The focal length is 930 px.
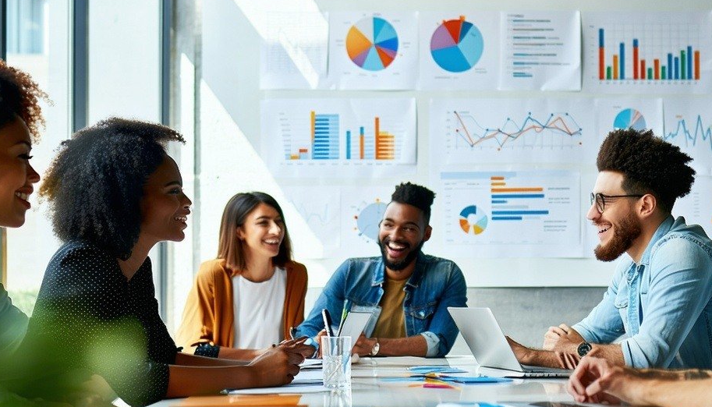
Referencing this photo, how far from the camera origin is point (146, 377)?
2.03 metres

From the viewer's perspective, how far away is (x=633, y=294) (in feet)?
9.97

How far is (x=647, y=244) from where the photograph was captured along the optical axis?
9.89 feet

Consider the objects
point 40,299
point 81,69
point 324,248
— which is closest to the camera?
point 40,299

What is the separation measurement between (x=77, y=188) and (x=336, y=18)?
321 cm

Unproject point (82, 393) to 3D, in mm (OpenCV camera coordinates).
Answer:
(-544, 378, 1860)

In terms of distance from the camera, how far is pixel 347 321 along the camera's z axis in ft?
8.75

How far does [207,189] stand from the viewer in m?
5.27

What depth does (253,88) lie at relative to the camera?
5295mm

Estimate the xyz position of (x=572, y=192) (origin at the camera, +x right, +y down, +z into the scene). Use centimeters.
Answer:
(121, -6, 515)

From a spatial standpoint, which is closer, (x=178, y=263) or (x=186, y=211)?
(x=186, y=211)

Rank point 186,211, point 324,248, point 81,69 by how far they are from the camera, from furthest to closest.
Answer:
point 324,248, point 81,69, point 186,211

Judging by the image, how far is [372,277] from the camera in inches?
166

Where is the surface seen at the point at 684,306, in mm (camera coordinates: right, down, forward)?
(938, 295, 2608)

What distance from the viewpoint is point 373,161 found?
523 cm

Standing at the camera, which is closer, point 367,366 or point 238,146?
point 367,366

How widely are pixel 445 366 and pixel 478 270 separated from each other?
2207mm

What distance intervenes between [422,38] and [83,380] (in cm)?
365

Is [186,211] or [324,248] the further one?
[324,248]

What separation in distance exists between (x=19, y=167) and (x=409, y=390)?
103 centimetres

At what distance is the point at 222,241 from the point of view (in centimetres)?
437

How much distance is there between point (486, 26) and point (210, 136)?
167 centimetres

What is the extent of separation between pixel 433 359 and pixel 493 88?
2269 millimetres
